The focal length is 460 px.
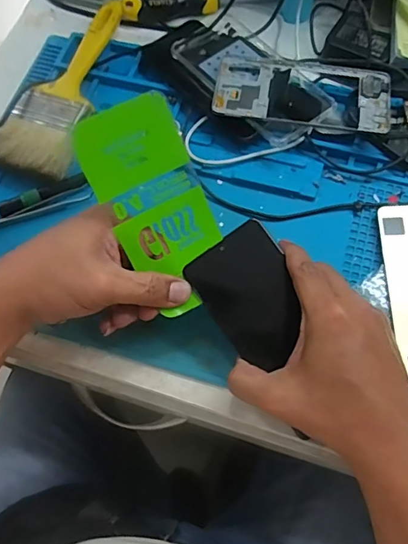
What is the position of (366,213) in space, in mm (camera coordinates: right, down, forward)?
(148, -53, 416)

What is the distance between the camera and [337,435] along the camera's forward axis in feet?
0.929

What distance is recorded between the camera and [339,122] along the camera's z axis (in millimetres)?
445

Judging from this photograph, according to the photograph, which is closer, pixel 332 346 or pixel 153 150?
pixel 332 346

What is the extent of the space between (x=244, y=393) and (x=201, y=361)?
63 mm

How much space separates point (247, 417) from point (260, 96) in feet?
0.953

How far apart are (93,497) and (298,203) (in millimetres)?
366

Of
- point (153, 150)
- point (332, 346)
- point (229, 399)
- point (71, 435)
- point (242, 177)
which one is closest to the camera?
point (332, 346)

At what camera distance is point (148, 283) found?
0.326 metres

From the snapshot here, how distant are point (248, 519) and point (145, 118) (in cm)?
44.2

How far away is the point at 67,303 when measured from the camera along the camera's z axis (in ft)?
1.018

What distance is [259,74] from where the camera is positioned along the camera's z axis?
0.449m

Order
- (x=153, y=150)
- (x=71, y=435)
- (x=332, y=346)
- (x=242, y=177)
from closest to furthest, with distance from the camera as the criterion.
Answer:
(x=332, y=346)
(x=153, y=150)
(x=242, y=177)
(x=71, y=435)

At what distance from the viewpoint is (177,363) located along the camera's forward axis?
0.376 metres

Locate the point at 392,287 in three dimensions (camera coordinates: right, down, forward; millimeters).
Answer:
(158, 13, 378)

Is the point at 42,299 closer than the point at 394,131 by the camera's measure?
Yes

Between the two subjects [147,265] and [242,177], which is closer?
[147,265]

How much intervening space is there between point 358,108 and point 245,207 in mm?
142

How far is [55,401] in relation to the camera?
2.065 ft

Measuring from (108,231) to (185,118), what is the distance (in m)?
0.186

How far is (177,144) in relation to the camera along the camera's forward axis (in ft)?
1.073

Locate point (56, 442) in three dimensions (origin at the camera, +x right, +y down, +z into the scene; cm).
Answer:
(-18.8, 21.7, 58.6)

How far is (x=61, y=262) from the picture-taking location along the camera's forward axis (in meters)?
0.310
